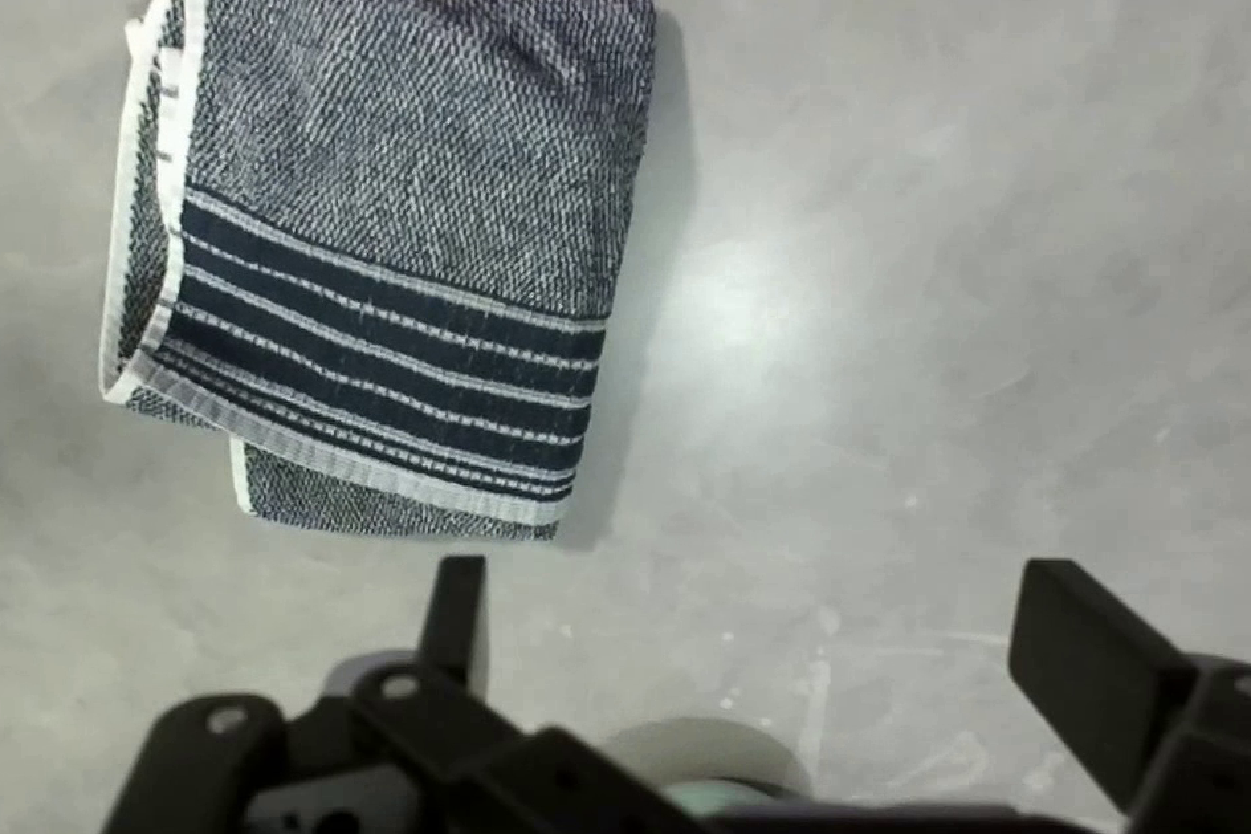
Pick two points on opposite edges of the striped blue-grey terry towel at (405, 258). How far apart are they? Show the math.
Real span ~ 23.8 cm
Opposite edges: (112, 235), (618, 276)
Span in pixels = sqrt((618 - 112)**2 + (276 - 235)**2) = 508 px
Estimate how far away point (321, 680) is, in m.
0.613
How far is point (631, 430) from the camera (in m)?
0.502
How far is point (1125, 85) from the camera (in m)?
0.403
